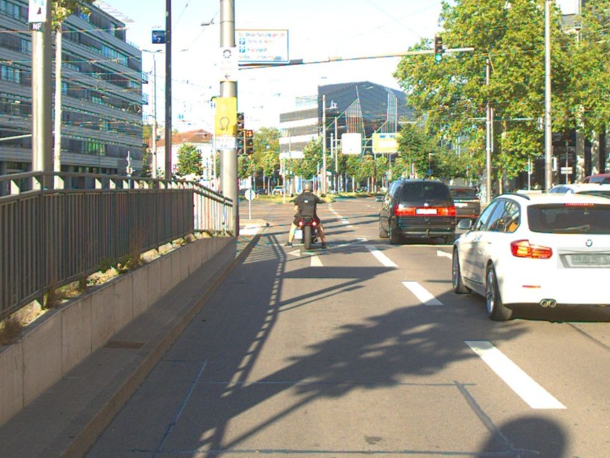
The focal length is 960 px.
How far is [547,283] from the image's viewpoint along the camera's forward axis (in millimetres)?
10796

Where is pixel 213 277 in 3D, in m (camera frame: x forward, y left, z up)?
(15.03, 1.41, -0.72)

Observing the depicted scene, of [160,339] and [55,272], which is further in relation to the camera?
[160,339]

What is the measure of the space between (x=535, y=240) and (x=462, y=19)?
70.6 metres

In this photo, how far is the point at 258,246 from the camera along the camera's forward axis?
2467cm

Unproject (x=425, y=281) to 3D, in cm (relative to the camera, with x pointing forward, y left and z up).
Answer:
(1601, -200, -82)

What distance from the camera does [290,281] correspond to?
52.3 ft

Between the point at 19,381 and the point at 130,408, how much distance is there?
1067 mm

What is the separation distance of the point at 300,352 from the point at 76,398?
3053 mm

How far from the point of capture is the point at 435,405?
6.99 m

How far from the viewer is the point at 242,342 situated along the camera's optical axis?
9.62 metres

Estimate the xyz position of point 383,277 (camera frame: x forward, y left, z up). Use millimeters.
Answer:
(16763, -1366, -791)

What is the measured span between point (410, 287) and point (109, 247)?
22.2 ft

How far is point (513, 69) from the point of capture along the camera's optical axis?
7765cm

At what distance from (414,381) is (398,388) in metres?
0.32

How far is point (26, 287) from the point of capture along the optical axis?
6.44m

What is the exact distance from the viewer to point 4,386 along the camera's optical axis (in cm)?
567

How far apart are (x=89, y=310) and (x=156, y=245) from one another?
471 centimetres

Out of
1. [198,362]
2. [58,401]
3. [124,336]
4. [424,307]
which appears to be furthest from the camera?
[424,307]

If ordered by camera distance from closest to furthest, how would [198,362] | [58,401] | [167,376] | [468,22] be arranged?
[58,401], [167,376], [198,362], [468,22]

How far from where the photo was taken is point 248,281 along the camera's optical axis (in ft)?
51.9

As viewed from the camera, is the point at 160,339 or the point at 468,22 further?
the point at 468,22

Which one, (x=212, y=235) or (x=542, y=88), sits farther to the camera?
(x=542, y=88)
